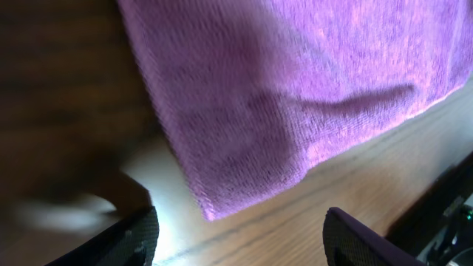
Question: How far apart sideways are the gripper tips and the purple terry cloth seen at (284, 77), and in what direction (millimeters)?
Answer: Close to 22 mm right.

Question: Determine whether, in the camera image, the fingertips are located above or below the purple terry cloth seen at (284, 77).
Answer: In the camera image, the fingertips are below the purple terry cloth seen at (284, 77).

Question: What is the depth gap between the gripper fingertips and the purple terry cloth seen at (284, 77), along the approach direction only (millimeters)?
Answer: 40 mm forward.

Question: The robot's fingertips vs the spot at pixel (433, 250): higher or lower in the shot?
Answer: In the shot, the robot's fingertips appear higher than the spot at pixel (433, 250).

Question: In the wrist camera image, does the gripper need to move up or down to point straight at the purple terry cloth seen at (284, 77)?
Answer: Go up to aim at the purple terry cloth seen at (284, 77).

